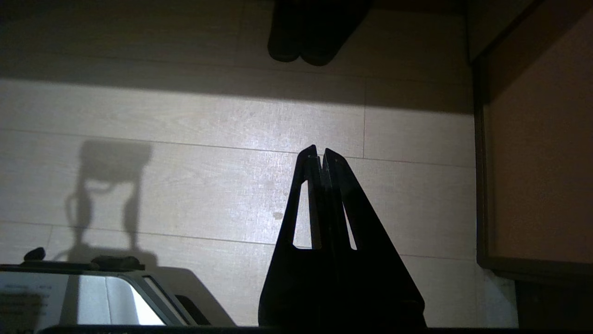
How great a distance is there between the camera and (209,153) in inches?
25.55

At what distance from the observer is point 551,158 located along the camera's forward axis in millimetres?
466

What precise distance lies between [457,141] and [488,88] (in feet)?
0.417

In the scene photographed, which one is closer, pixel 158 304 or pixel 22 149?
pixel 158 304

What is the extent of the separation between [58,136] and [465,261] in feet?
2.982

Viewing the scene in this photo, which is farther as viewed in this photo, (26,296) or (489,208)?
(489,208)

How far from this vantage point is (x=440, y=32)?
2.345ft

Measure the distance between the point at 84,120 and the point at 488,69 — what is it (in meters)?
0.899

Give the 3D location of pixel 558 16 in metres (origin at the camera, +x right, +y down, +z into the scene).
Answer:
(0.419, -0.245, 0.473)

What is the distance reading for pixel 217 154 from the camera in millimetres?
649

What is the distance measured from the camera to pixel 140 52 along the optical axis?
0.698 m

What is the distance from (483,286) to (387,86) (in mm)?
468

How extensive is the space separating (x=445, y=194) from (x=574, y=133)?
0.245 metres

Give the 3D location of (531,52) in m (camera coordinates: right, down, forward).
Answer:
(0.416, -0.207, 0.523)

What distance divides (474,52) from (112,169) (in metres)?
0.846

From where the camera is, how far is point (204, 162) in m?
0.645

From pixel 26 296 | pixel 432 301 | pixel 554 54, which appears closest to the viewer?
pixel 26 296

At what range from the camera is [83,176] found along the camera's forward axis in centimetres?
63.7

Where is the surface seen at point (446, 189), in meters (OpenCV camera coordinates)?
(0.319, 0.044, 0.635)

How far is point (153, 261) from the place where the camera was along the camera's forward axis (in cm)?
60.1

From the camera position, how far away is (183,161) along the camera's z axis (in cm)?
64.5

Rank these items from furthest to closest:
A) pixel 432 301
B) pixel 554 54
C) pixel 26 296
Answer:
pixel 432 301
pixel 554 54
pixel 26 296
